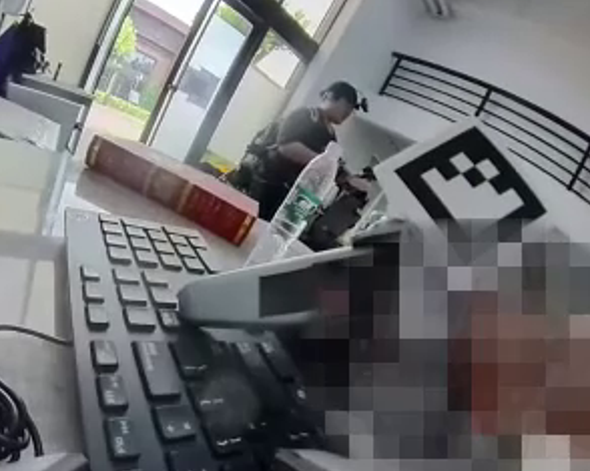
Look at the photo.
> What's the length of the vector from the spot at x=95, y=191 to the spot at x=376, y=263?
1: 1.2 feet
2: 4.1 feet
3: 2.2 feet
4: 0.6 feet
1
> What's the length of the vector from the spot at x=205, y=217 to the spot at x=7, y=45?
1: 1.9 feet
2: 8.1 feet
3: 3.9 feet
2
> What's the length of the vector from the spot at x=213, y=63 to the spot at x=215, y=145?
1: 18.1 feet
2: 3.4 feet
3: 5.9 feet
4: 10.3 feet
2
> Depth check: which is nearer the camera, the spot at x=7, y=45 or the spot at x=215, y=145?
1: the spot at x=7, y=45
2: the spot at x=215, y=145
1
